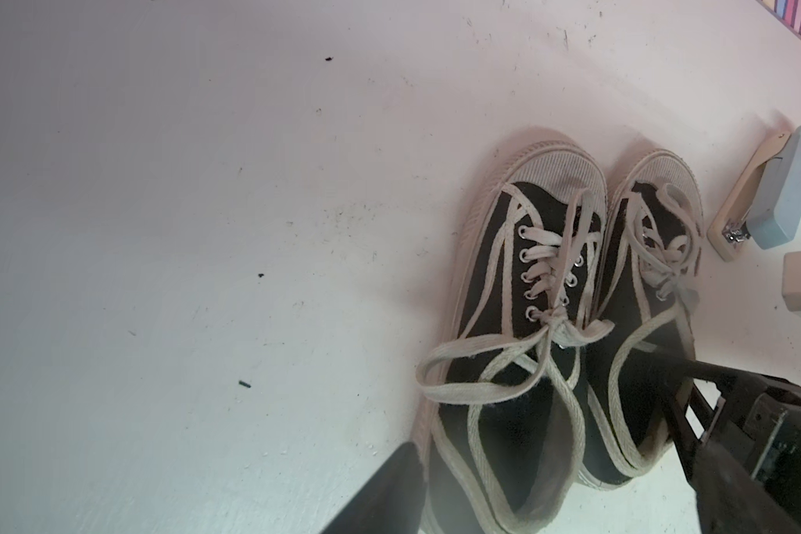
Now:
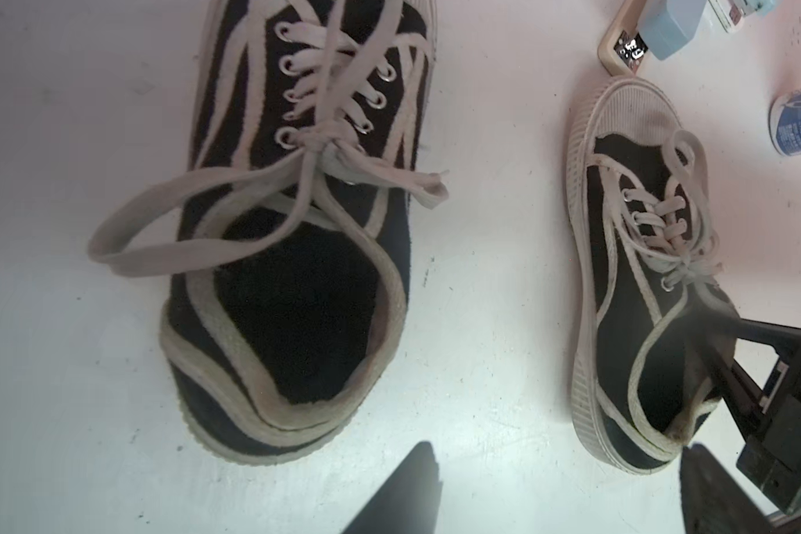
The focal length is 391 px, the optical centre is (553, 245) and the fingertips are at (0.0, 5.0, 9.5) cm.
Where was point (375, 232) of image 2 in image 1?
[573, 385]
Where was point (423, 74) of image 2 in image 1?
[598, 260]
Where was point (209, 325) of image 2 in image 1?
[471, 442]
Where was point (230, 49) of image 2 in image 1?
[495, 244]
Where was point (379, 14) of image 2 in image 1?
[579, 221]
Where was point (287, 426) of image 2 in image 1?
[512, 531]
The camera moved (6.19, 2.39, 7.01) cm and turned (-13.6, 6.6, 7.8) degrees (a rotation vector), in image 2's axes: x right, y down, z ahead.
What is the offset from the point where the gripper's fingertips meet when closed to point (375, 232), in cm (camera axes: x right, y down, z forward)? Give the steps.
Same point in image 1: (573, 385)
Lens distortion: small
Without the rotation = (573, 385) rotated by (13.6, -6.6, -7.8) degrees = (540, 286)
Shift in x = 540 - 375 = 165 px
Pixels from centre = 540 - 553 = -13 px
Depth = (focal length · move right - pixels from centre · move ahead) / shift = (391 · 6.19 - (-13) · 7.01) / 165 = (2420.29 - (-91.13)) / 165 = 2511.42 / 165 = 15.2 cm
Right of the camera = (x - centre x) · depth / focal length = (375 - 553) · 15.2 / 391 = -6.9 cm
Down from the camera = (y - centre y) · depth / focal length = (232 - 245) · 15.2 / 391 = -0.5 cm
Offset = (right, down, depth) - fingertips = (-6.9, -0.5, 15.2) - (0.0, 5.0, 9.5) = (-6.9, -5.5, 5.7) cm
Between the fingers? no
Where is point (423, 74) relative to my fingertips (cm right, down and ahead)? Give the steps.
Same point in image 1: (598, 260)
Lens distortion: small
Without the rotation = (598, 260) rotated by (13.6, -6.6, -7.8) degrees = (548, 163)
Shift in x = 548 - 423 = 125 px
Pixels from centre = 548 - 553 = -5 px
Depth = (focal length · move right - pixels from centre · move ahead) / shift = (391 · 6.19 - (-5) · 7.01) / 125 = (2420.29 - (-35.05)) / 125 = 2455.34 / 125 = 19.6 cm
Right of the camera ≈ -6.6 cm
Down from the camera ≈ -8.1 cm
Offset = (right, down, depth) - fingertips = (-6.6, -8.1, 19.6) - (0.0, 5.0, 9.5) = (-6.6, -13.1, 10.1) cm
Between the fingers? no
